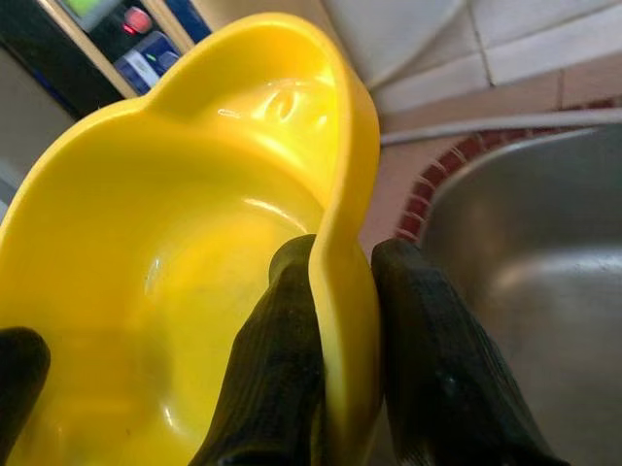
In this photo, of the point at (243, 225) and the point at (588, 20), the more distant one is the point at (588, 20).
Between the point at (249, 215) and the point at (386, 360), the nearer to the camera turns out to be the point at (386, 360).
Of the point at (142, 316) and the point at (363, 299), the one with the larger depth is the point at (142, 316).
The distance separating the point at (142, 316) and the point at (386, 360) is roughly 105 millimetres.
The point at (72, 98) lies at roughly 329 millimetres from the camera.
